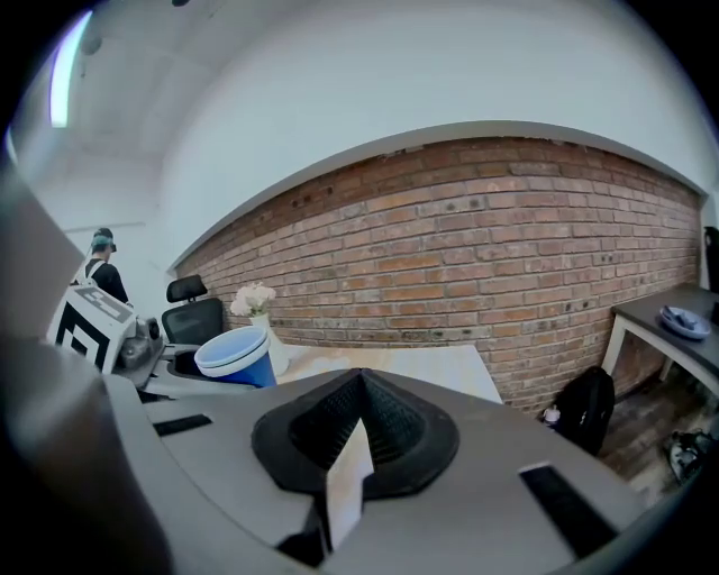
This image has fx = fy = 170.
Input: Give me the depth of the point at [210, 329].
A) 210.2 centimeters B) 100.9 centimeters C) 48.5 centimeters
Output: B)
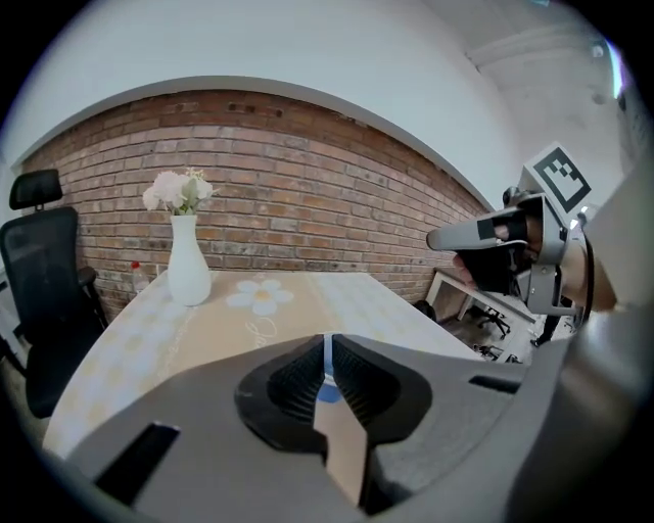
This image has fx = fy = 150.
Input: Give me the depth of the point at [450, 330].
A) 284.5 centimeters B) 151.9 centimeters
Output: B)
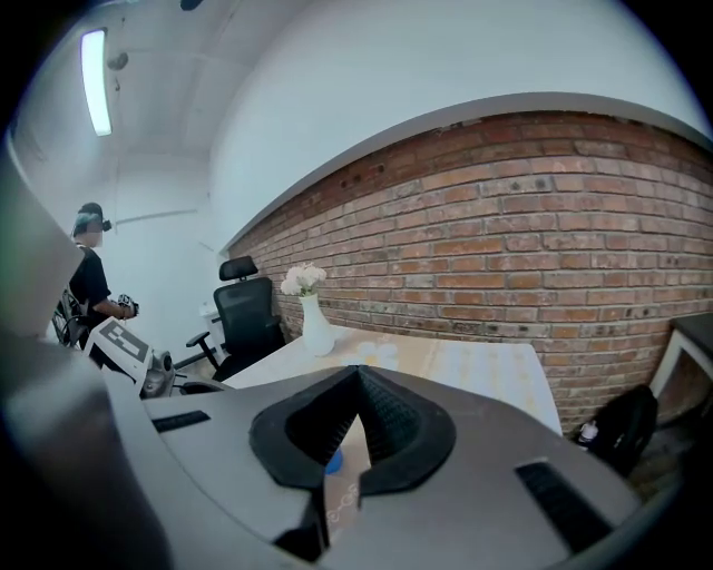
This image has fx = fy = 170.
Input: Give me the depth of the point at [513, 252].
A) 20.4 centimeters B) 40.7 centimeters
Output: B)
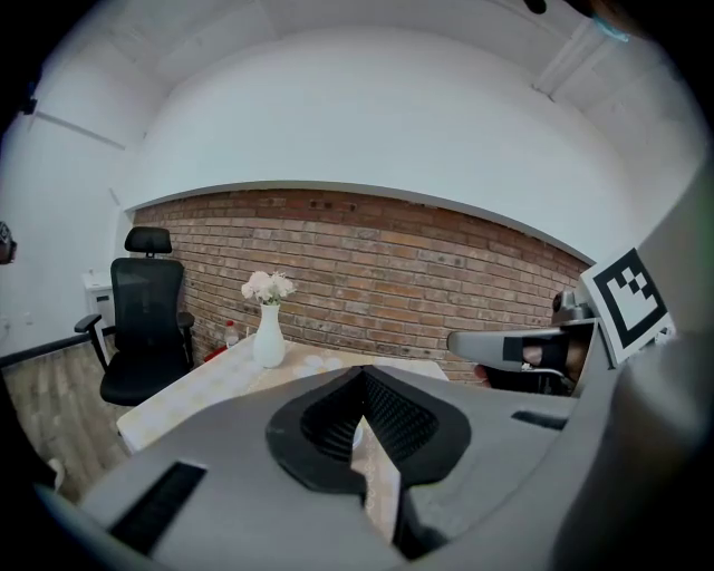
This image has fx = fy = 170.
Input: Give me the depth of the point at [495, 322].
A) 18.7 centimeters B) 146.3 centimeters C) 73.7 centimeters D) 37.1 centimeters
Output: C)
